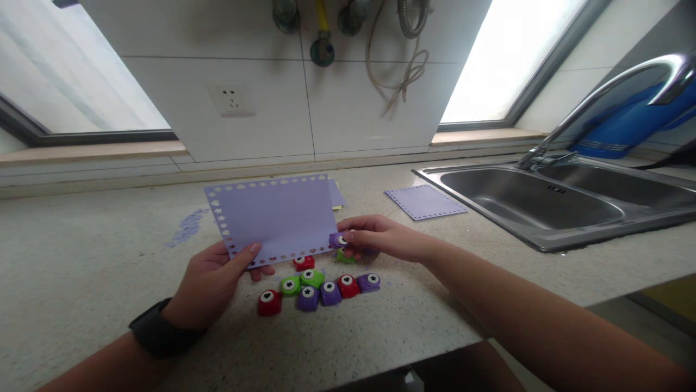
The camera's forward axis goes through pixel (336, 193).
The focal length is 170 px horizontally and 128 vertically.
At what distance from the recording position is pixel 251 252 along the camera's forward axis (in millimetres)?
218

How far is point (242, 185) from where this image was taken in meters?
0.208

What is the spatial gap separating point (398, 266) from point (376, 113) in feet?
1.744

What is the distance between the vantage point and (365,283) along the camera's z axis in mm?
240

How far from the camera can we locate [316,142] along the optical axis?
55.0 cm

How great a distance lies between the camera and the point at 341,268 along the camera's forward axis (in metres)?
0.280

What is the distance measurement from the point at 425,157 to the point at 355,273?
0.636 metres

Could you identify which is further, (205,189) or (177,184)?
(177,184)

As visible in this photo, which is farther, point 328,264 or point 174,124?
point 174,124

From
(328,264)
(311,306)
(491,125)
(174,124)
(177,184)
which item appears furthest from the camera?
(491,125)

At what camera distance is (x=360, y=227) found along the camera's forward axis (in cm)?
25.4

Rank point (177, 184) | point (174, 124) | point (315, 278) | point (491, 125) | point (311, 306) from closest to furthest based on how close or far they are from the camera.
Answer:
point (311, 306) < point (315, 278) < point (174, 124) < point (177, 184) < point (491, 125)

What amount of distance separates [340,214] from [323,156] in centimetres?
30.2

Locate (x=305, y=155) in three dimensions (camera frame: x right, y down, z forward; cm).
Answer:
(-10.5, -16.8, 56.9)

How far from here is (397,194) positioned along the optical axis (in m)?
0.469

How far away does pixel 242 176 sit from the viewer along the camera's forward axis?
566mm

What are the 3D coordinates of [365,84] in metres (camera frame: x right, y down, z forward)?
(0.077, -0.384, 0.451)

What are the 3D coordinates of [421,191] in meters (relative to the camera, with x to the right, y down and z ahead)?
(0.240, -0.008, 0.483)

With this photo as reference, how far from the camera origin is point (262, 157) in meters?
0.539

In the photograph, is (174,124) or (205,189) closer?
(205,189)

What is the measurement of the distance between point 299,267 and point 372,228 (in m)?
0.144

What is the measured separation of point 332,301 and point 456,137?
2.807 ft

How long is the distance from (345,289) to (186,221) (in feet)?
1.325
